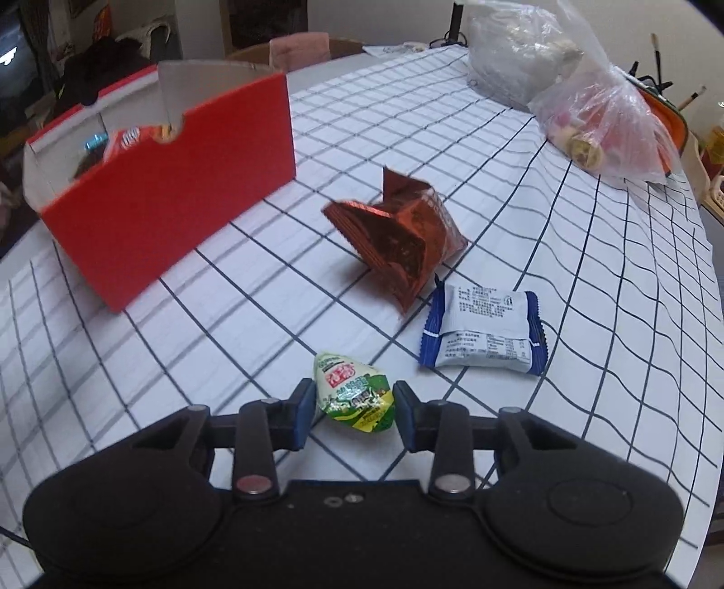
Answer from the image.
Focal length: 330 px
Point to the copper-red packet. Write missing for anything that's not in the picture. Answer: (x=398, y=236)
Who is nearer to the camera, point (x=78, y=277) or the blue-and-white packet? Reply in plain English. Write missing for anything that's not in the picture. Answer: Looking at point (x=78, y=277) and the blue-and-white packet, the camera sits closer to the blue-and-white packet.
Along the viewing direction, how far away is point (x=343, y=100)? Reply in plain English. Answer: The estimated depth of point (x=343, y=100) from the camera is 422 mm.
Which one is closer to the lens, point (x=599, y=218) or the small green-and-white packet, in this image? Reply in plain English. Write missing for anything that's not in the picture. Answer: Between point (x=599, y=218) and the small green-and-white packet, the lens is nearest to the small green-and-white packet.
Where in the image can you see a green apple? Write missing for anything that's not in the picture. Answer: missing
